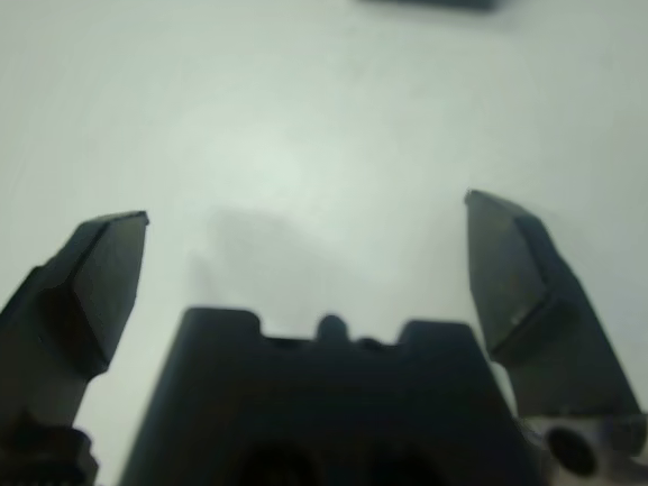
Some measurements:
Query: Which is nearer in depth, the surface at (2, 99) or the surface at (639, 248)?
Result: surface at (639, 248)
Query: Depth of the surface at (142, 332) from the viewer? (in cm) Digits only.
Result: 14.2
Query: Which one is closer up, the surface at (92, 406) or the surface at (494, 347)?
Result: surface at (494, 347)
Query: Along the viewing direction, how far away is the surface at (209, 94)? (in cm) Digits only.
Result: 15.3
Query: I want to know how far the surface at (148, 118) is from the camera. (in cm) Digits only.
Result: 15.7
